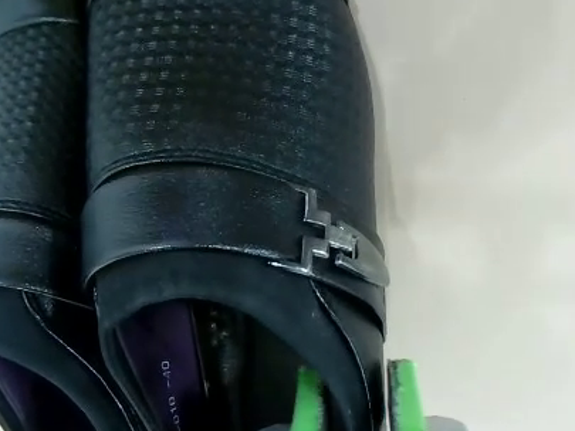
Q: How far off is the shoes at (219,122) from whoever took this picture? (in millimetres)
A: 130 millimetres
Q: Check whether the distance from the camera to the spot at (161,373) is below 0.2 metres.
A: yes
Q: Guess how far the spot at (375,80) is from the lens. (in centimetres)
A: 18 centimetres
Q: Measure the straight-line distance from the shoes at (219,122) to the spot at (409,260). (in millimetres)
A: 103 millimetres
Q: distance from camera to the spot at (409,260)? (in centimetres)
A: 20 centimetres
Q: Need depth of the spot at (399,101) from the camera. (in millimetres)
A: 184 millimetres
